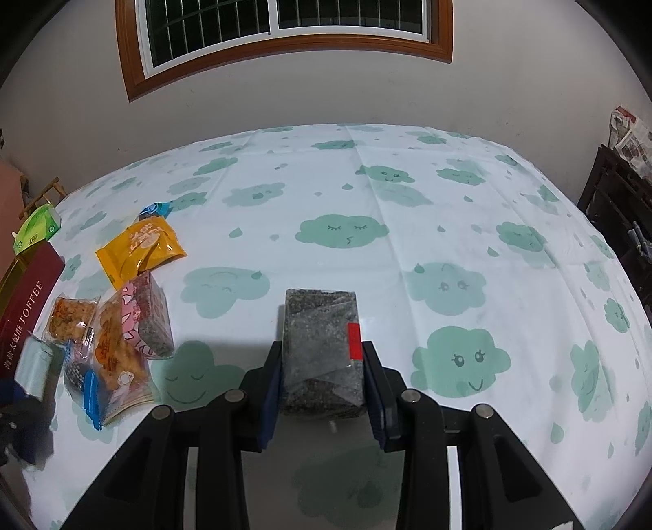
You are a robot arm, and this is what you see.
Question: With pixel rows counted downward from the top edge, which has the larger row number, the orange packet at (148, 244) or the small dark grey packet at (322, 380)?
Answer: the small dark grey packet

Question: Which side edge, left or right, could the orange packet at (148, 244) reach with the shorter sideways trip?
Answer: left

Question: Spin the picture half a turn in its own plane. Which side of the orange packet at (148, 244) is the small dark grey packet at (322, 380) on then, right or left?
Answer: left

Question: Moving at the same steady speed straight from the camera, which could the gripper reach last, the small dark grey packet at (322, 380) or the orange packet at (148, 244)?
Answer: the orange packet

